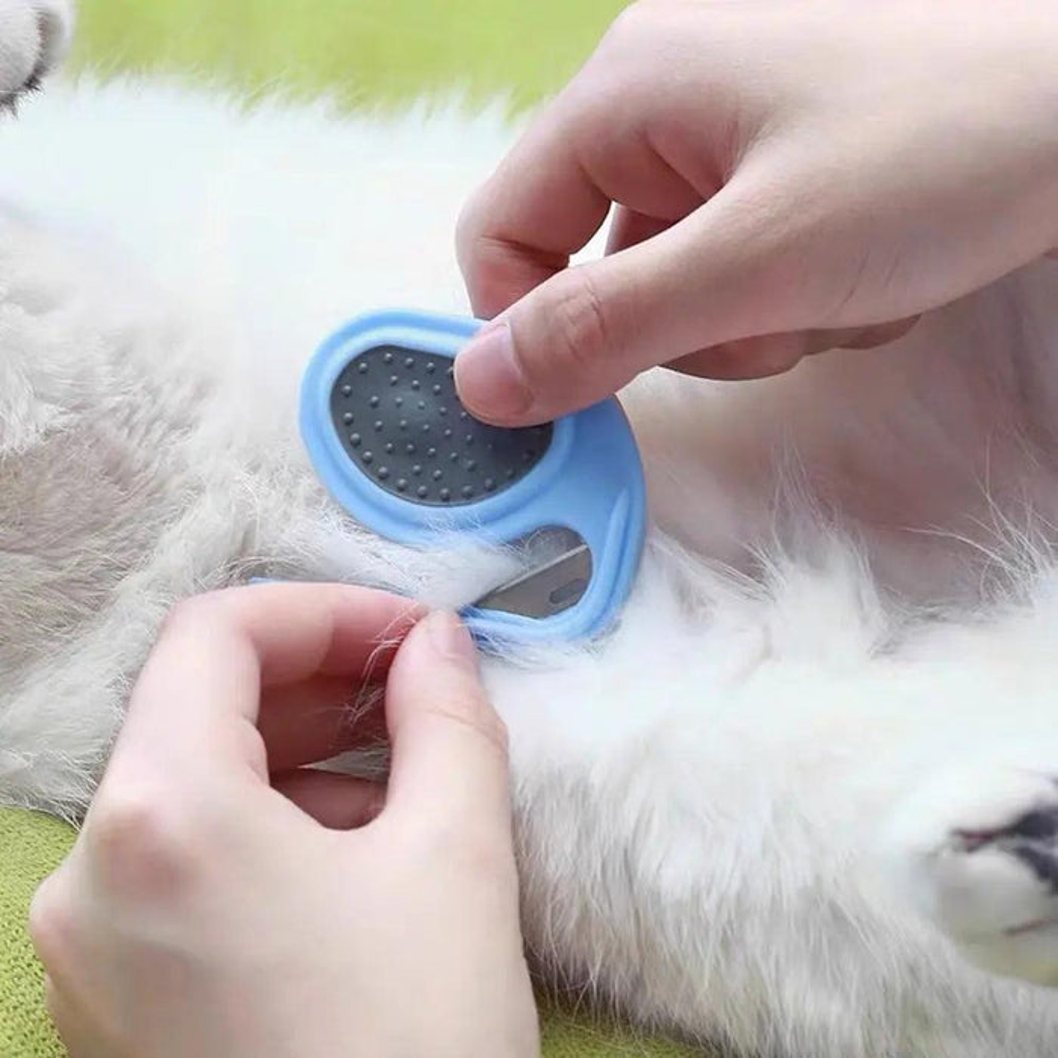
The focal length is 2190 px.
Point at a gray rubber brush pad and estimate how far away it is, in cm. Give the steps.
Position in the image: (425, 431)
Endpoints: (334, 384), (519, 479)
Size in the image = √((519 − 334)² + (479 − 384)²) = 208 px
True size ≈ 4.1 cm
Distance from the camera = focal length × true size ÷ size in the image = 2190 × 4.1 ÷ 208 = 43.2 cm
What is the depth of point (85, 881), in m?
0.372
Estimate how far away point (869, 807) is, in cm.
38.9
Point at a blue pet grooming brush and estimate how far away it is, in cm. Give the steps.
Position in the image: (476, 475)
Endpoints: (316, 354), (631, 587)
Size in the image = √((631 − 316)² + (587 − 354)²) = 392 px
True size ≈ 7.8 cm
Distance from the camera = focal length × true size ÷ size in the image = 2190 × 7.8 ÷ 392 = 43.6 cm
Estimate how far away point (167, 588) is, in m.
0.442
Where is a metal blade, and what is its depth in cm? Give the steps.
Position in the image: (544, 587)
Endpoints: (478, 608), (591, 566)
Size in the image = √((591 − 478)² + (608 − 566)²) = 121 px
True size ≈ 2.4 cm
Distance from the camera = focal length × true size ÷ size in the image = 2190 × 2.4 ÷ 121 = 43.4 cm
